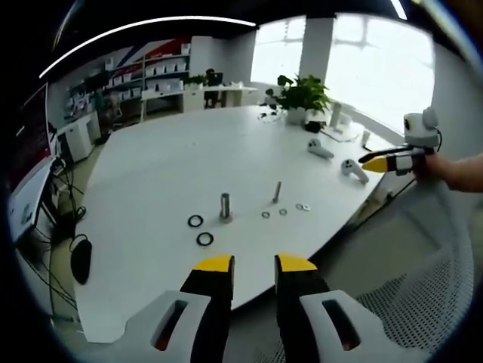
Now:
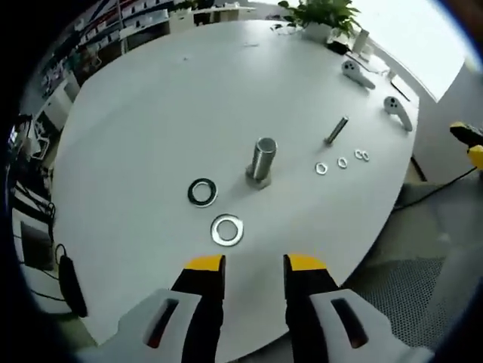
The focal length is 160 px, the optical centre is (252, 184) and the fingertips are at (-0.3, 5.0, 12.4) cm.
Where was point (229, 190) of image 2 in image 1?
[209, 221]
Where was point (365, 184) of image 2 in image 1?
[301, 224]
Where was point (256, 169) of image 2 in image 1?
[222, 209]
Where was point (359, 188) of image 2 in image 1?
[295, 226]
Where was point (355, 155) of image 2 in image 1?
[296, 207]
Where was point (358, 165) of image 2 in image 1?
[297, 213]
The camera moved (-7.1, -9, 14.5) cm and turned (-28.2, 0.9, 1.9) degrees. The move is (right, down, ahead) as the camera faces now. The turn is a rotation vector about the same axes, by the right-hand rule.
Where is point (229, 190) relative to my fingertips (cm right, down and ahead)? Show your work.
Match in image 1: (209, 221)
Lens distortion: too large to triangulate
Depth by eye ≈ 18.8 cm
Right of the camera = (x - centre x) × depth / focal length = (229 - 252) × 18.8 / 160 = -2.7 cm
Down from the camera = (y - centre y) × depth / focal length = (190 - 184) × 18.8 / 160 = 0.7 cm
Offset = (right, down, depth) - fingertips = (-2.7, 0.7, 18.8) - (-0.3, 5.0, 12.4) = (-2.4, -4.3, 6.4) cm
If I closed now, would that point be between the fingertips? no
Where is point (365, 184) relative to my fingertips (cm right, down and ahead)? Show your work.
Match in image 1: (301, 224)
Lens distortion: too large to triangulate
Depth by eye ≈ 20.9 cm
Right of the camera ≈ 18.1 cm
Down from the camera ≈ 0.0 cm
Offset = (right, down, depth) - fingertips = (18.1, 0.0, 20.9) - (-0.3, 5.0, 12.4) = (18.4, -5.0, 8.5) cm
If I closed now, would that point be between the fingertips? no
